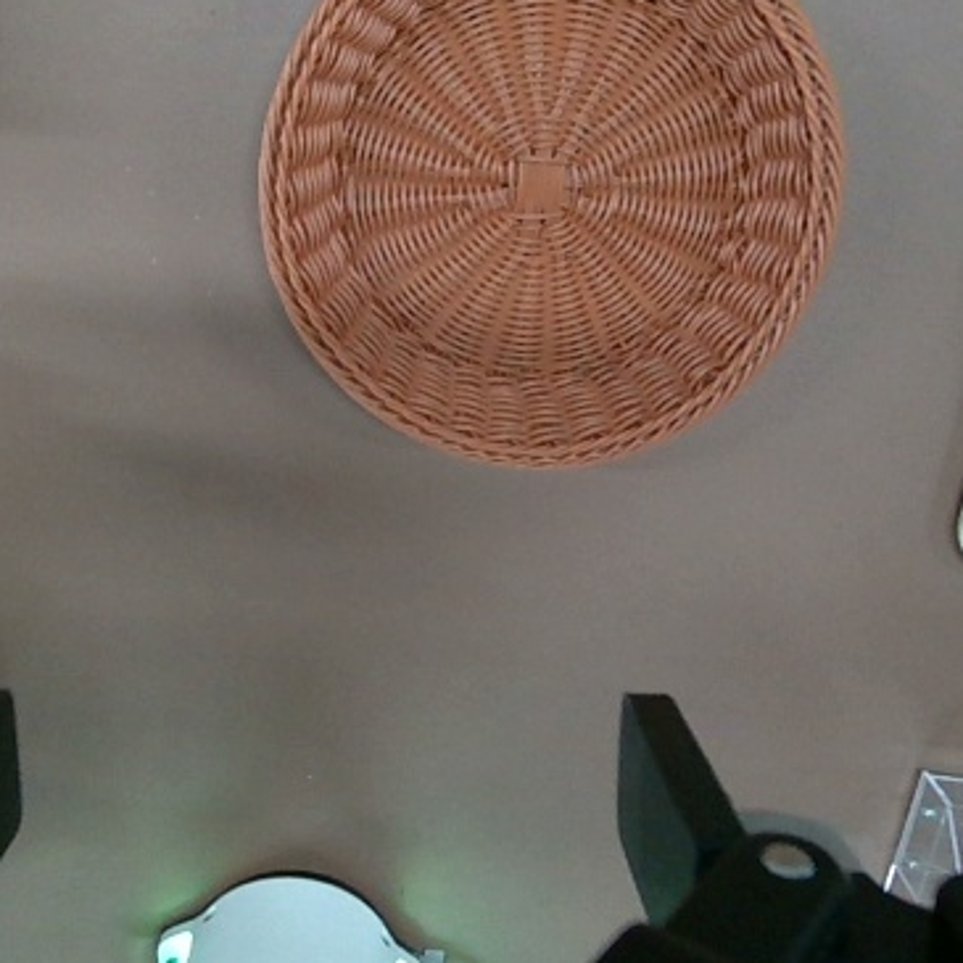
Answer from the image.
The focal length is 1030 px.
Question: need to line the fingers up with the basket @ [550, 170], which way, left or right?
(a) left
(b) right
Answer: b

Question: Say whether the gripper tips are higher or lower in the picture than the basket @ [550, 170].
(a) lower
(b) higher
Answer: a

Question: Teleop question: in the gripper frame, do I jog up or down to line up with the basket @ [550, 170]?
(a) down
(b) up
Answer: b

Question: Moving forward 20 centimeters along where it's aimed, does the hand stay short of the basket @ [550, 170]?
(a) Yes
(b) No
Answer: a

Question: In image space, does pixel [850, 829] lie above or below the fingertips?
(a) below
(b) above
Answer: a

